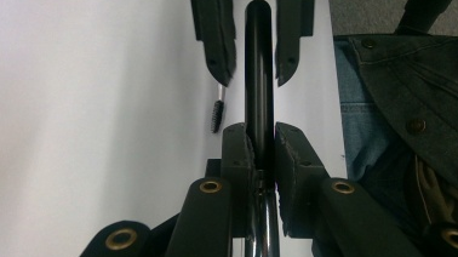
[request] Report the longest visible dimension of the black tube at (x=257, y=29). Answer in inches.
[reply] 2.5
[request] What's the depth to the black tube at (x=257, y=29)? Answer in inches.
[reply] 3.9
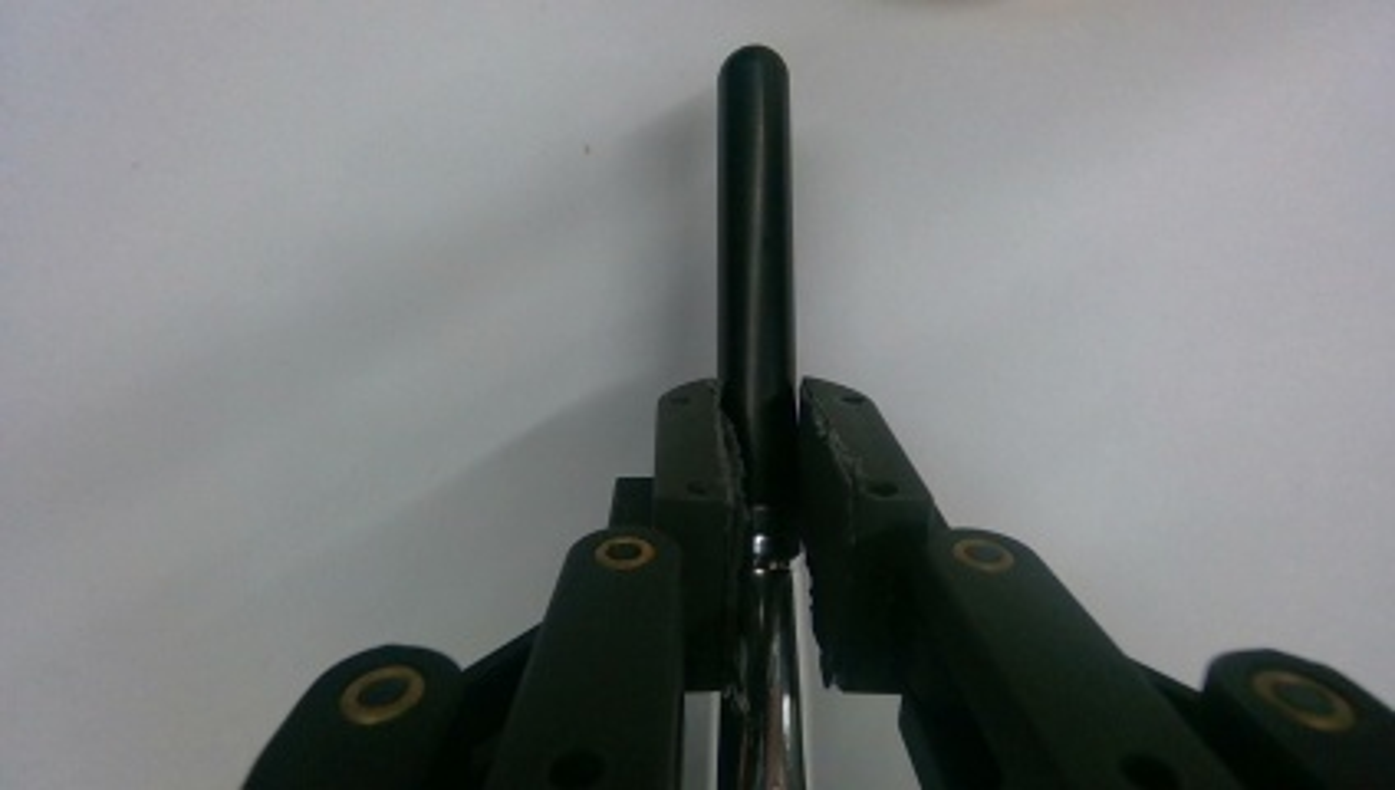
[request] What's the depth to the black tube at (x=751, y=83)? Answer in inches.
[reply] 3.7
